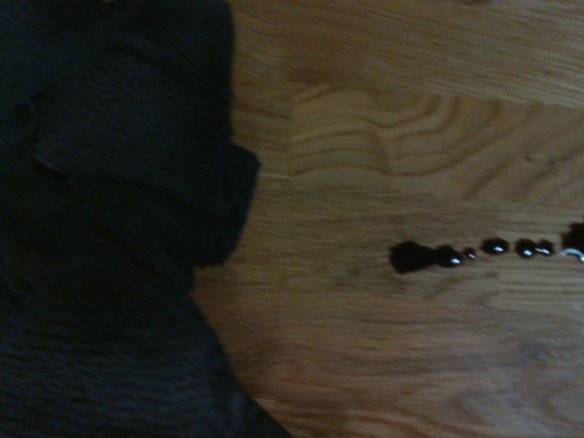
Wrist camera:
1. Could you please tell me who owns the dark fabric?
Sorry, the photo can't show that.
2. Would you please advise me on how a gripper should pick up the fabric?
Pinch a loose fold or edge gently and lift it slowly.
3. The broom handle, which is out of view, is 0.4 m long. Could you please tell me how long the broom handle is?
The broom handle is 0.4 m long.
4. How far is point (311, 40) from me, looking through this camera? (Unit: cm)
28.1 cm
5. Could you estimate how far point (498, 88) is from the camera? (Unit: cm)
27.7 cm
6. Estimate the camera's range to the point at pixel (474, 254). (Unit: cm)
26.1 cm
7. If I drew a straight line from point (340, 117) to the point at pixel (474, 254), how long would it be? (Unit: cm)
9.1 cm
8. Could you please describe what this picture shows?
A dark, textured cloth lies on the left of a wooden surface, with a line of dark, shiny liquid drops on the right.
